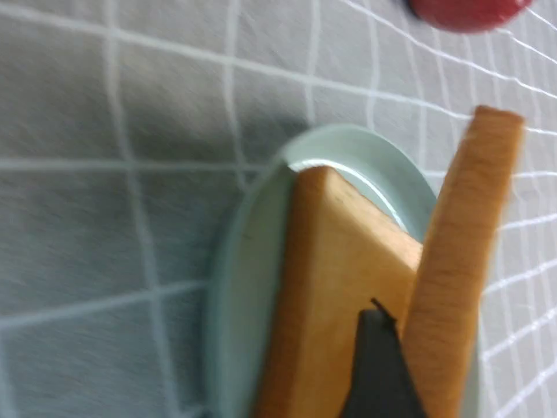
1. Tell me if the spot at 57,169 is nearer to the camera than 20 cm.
yes
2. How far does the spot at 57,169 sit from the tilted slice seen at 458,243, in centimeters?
11.6 cm
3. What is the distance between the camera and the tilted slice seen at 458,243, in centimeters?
14.7 cm
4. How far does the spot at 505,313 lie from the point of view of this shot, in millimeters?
394 mm
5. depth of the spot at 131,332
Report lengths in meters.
0.164 m
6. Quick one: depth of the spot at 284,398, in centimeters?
18.3 cm
